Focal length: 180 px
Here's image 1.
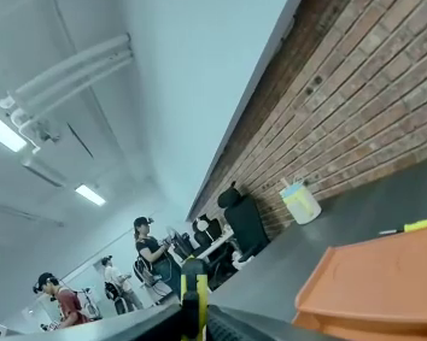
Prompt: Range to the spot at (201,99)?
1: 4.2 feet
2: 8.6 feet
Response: 1

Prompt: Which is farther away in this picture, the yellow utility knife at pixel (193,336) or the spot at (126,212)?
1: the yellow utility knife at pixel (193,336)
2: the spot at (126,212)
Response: 2

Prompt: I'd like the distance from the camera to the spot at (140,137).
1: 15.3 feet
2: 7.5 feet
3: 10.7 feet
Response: 3

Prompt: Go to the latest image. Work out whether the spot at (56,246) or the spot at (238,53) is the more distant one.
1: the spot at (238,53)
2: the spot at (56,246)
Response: 2

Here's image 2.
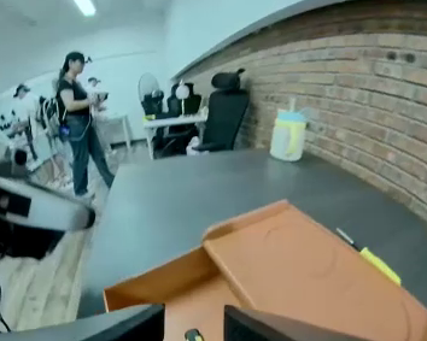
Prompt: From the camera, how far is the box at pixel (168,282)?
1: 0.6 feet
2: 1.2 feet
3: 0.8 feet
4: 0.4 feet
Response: 1

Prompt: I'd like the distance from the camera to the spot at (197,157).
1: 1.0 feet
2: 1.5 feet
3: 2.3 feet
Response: 3

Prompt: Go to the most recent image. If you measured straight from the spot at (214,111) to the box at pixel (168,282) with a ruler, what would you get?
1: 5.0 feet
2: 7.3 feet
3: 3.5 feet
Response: 1

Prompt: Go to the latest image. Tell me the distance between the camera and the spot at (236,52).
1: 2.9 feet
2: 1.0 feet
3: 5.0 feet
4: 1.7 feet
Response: 3

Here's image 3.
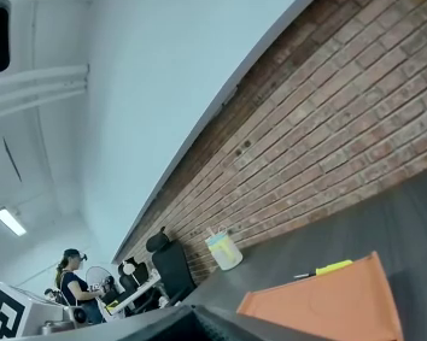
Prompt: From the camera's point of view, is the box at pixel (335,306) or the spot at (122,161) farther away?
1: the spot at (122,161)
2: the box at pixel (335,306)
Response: 1

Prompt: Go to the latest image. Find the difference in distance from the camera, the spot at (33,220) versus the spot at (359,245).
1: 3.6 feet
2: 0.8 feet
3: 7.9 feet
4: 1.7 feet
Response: 3

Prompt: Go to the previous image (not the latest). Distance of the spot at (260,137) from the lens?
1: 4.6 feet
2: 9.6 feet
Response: 1

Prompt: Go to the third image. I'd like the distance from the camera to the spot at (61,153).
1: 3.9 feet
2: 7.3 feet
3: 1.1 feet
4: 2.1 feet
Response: 2

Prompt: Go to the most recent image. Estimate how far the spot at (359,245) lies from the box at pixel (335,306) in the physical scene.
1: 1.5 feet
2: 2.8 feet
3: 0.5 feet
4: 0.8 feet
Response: 4

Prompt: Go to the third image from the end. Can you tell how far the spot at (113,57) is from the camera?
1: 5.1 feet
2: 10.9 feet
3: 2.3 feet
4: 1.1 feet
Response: 1

